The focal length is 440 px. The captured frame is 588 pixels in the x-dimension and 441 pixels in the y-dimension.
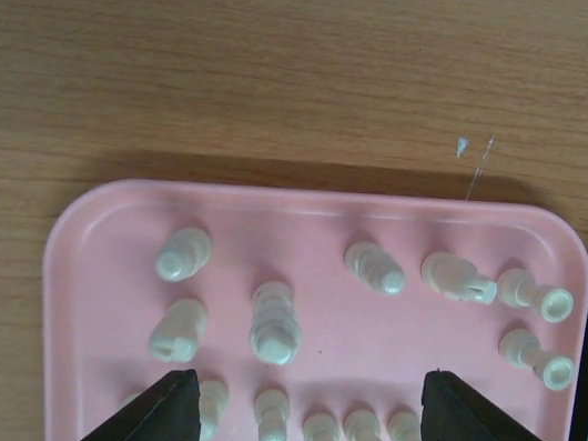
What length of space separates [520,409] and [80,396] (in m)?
0.195

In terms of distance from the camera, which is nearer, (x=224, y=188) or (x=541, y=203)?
(x=224, y=188)

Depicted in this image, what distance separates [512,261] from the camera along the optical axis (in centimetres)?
18.6

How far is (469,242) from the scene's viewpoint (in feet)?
0.604

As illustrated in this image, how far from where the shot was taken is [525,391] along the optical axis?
192mm

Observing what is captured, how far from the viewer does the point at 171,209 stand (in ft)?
0.573

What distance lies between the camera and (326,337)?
18.4 cm

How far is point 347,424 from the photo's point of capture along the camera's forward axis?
184mm

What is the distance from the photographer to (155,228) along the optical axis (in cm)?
17.5

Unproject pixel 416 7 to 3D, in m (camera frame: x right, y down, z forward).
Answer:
(0.050, -0.086, 0.177)

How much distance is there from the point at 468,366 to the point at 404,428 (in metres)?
0.040

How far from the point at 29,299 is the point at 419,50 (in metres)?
0.189

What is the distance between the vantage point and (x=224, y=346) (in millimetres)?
181

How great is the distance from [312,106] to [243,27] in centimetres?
4.0

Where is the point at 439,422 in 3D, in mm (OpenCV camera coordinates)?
(28, 39, 80)

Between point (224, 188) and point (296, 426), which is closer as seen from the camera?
point (224, 188)

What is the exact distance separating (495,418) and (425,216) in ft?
0.398

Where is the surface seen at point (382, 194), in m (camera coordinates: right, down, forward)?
(0.037, -0.011, 0.183)

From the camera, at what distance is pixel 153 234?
17.5 cm

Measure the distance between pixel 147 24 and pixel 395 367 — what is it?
17.3cm
